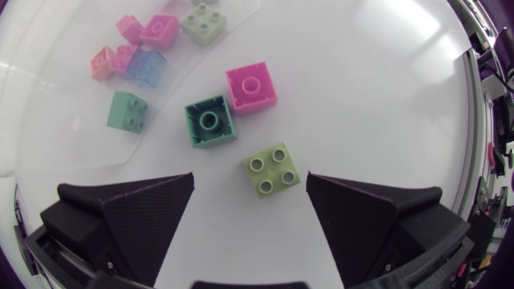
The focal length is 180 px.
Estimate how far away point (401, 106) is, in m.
0.138
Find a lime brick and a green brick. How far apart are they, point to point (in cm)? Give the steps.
Lime brick: at (273, 168), depth ≈ 12.1 cm
Green brick: at (210, 121), depth ≈ 13.4 cm
Gap across the image ≈ 5.6 cm
Depth gap = 13.4 - 12.1 = 1.3 cm
Straight-line distance = √(gap across the image² + depth gap²) = √(5.6² + 1.3²) = 5.7 cm
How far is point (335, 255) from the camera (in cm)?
6.4
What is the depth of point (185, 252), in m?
0.131
